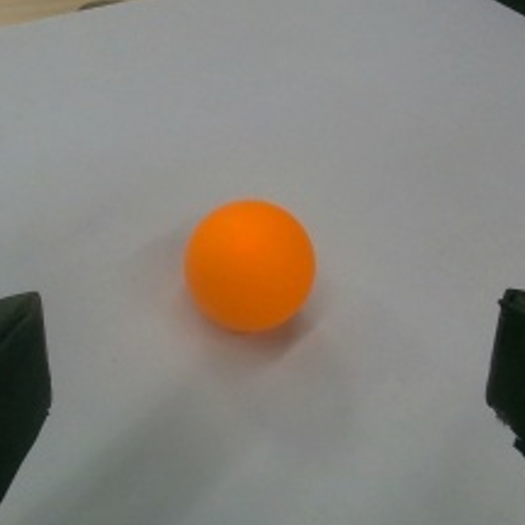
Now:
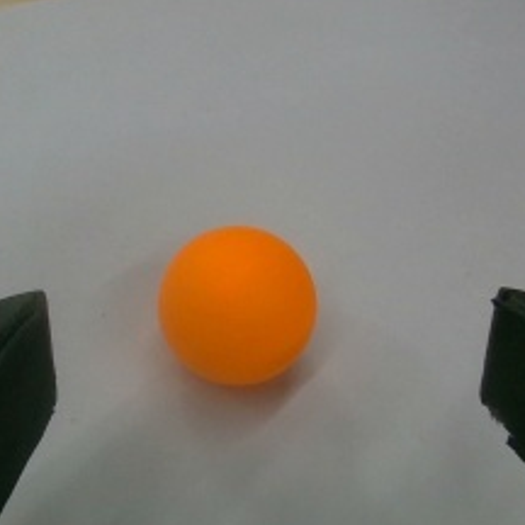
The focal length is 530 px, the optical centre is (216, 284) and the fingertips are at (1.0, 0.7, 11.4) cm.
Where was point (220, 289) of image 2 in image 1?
[238, 249]
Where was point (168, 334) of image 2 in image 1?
[193, 290]
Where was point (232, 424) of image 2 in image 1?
[244, 364]
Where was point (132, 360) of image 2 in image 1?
[159, 316]
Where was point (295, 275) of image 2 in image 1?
[298, 242]
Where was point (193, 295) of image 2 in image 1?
[214, 257]
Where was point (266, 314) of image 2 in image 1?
[275, 269]
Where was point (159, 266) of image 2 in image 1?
[182, 235]
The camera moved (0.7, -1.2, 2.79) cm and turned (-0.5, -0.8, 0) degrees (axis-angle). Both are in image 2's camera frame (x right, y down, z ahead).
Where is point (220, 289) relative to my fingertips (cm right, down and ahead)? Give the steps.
Same point in image 1: (238, 249)
Lens distortion: small
Without the rotation = (238, 249) rotated by (0.5, 0.8, 0) degrees = (245, 244)
Shift in y = 244 - 289 = -45 px
Pixels from centre = 244 - 284 = -40 px
Depth = (focal length * move down - pixels from centre * move ahead) / shift = (530 * (-1.2) - (-40) * 2.79) / (-45) = (-636 - (-111.6)) / (-45) = -524.4 / (-45) = 11.7 cm
Right of the camera = (x - centre x) * depth / focal length = (220 - 216) * 11.7 / 530 = 0.1 cm
Down from the camera = (y - centre y) * depth / focal length = (289 - 284) * 11.7 / 530 = 0.1 cm
From the fingertips = (right, down, depth) - fingertips = (0.1, 0.1, 11.7) - (1.0, 0.7, 11.4) = (-0.9, -0.6, 0.3) cm
Between the fingers? yes
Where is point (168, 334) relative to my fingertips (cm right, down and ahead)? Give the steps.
Same point in image 1: (193, 290)
Lens distortion: small
Without the rotation = (193, 290) rotated by (0.5, 0.8, 0) degrees = (200, 285)
Shift in y = 285 - 334 = -49 px
Pixels from centre = 285 - 284 = 1 px
Depth = (focal length * move down - pixels from centre * move ahead) / shift = (530 * (-1.2) - 1 * 2.79) / (-49) = (-636 - 2.79) / (-49) = -638.79 / (-49) = 13.0 cm
Right of the camera = (x - centre x) * depth / focal length = (168 - 216) * 13.0 / 530 = -1.2 cm
Down from the camera = (y - centre y) * depth / focal length = (334 - 284) * 13.0 / 530 = 1.2 cm
From the fingertips = (right, down, depth) - fingertips = (-1.2, 1.2, 13.0) - (1.0, 0.7, 11.4) = (-2.2, 0.5, 1.6) cm
Between the fingers? maybe
